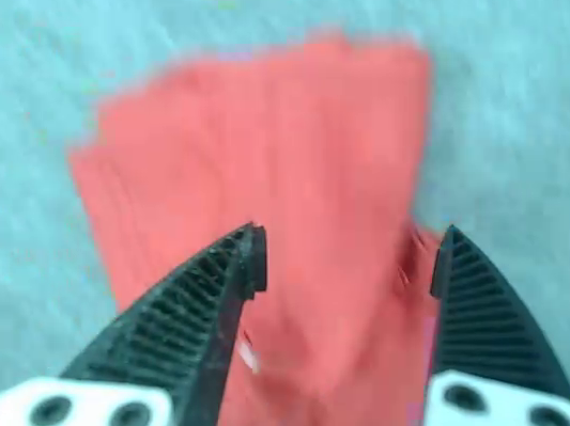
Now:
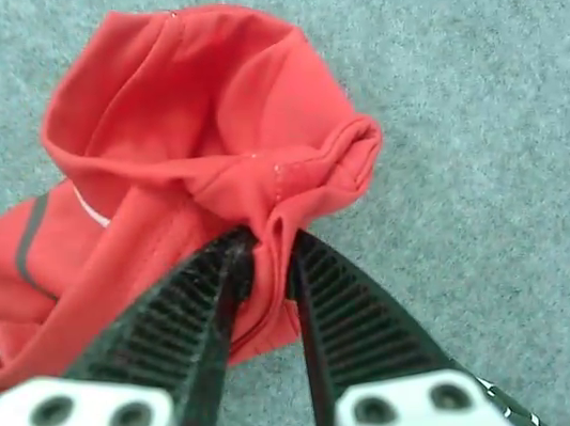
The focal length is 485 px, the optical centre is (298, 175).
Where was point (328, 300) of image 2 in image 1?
on the gripper
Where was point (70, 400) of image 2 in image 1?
on the gripper
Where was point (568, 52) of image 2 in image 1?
out of view
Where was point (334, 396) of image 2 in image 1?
on the gripper
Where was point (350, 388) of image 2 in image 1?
on the gripper
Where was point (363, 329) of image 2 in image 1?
on the gripper
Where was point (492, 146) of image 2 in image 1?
out of view
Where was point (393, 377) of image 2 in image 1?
on the gripper
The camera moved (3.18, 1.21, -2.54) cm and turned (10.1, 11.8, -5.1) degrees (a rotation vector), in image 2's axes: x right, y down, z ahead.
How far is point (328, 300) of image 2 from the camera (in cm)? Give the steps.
In image 1: it moves with the camera, so can't triangulate
Depth by eye ≈ 10.7 cm
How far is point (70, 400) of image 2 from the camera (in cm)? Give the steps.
In image 1: it moves with the camera, so can't triangulate
Depth by eye ≈ 7.4 cm
